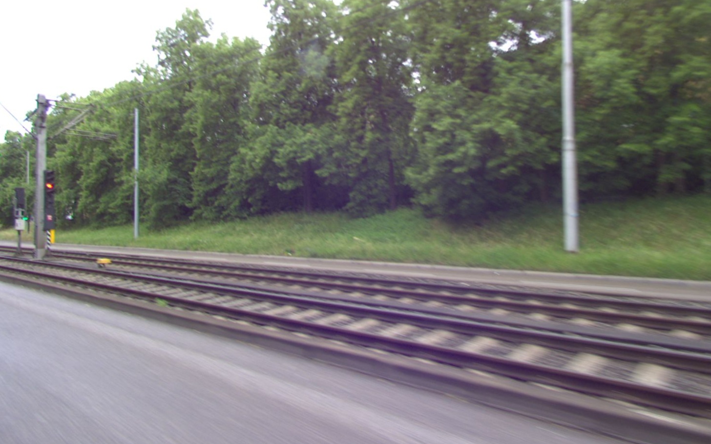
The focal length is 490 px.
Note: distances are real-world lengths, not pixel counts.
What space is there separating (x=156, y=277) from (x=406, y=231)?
46.2 feet

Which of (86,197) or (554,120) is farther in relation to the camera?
(86,197)

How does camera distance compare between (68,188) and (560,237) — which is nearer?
(560,237)

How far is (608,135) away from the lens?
1903 centimetres

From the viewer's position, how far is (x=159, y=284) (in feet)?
40.6

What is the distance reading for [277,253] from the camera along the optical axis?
89.2 feet

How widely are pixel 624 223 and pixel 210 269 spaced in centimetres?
1571

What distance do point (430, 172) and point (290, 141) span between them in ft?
37.1

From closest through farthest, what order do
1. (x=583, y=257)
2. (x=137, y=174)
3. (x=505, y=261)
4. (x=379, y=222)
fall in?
(x=583, y=257)
(x=505, y=261)
(x=379, y=222)
(x=137, y=174)

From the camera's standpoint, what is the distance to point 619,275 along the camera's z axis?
52.0ft

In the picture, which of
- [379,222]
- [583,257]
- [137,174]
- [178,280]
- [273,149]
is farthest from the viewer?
[137,174]

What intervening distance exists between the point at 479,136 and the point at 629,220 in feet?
21.6

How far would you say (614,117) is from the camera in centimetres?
1803

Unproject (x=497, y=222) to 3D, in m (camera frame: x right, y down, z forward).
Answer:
(6.72, 0.00, 23.12)

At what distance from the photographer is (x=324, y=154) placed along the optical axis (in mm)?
28140

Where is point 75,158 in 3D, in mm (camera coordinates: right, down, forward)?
(-30922, -6874, 53363)

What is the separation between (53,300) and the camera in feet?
32.0

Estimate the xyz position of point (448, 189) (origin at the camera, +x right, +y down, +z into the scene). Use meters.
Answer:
(4.29, -1.45, 22.54)

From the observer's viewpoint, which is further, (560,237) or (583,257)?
(560,237)

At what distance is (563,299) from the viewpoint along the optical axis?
371 inches

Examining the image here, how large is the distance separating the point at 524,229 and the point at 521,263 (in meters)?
3.64

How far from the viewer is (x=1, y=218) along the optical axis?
7206 cm

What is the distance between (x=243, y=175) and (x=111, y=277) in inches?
801
